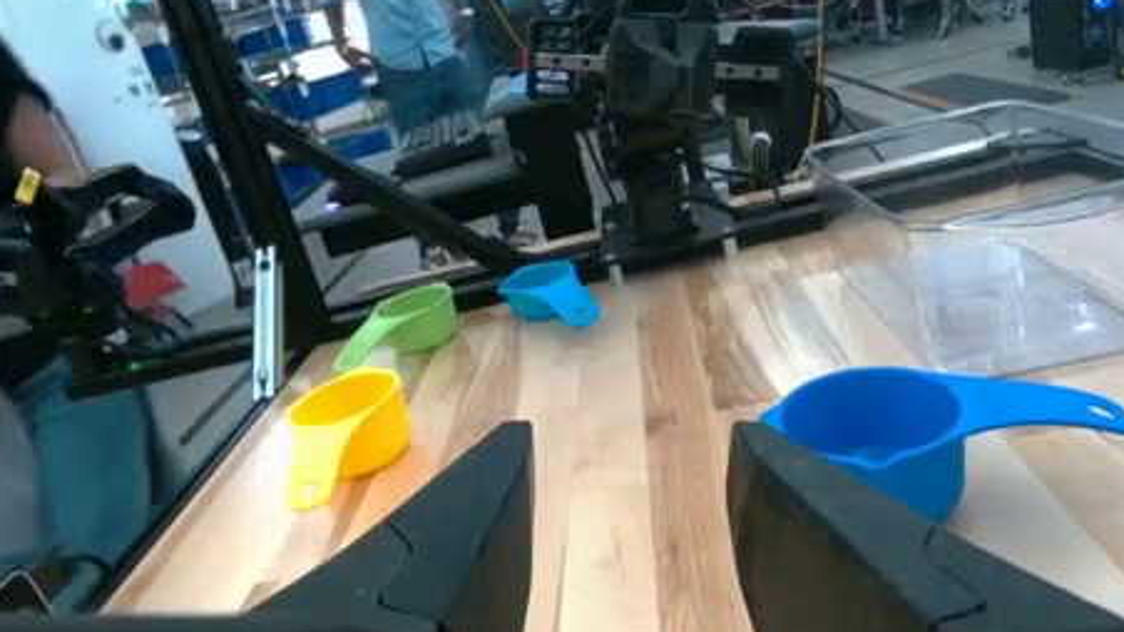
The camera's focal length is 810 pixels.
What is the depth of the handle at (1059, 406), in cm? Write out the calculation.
True size ≈ 6.4 cm
Edge pixels: (961, 406), (1120, 406)
Size in pixels = 1120 − 961 = 159 px
Distance = focal length × true size ÷ size in pixels = 810 × 6.4 ÷ 159 = 32.6 cm
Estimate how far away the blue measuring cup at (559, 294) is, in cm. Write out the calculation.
True size ≈ 7.6 cm
Edge pixels: (503, 294), (590, 294)
Size in pixels = 590 − 503 = 87 px
Distance = focal length × true size ÷ size in pixels = 810 × 7.6 ÷ 87 = 70.8 cm
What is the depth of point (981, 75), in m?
3.79
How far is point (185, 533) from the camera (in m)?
0.48
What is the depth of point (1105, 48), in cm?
371.1
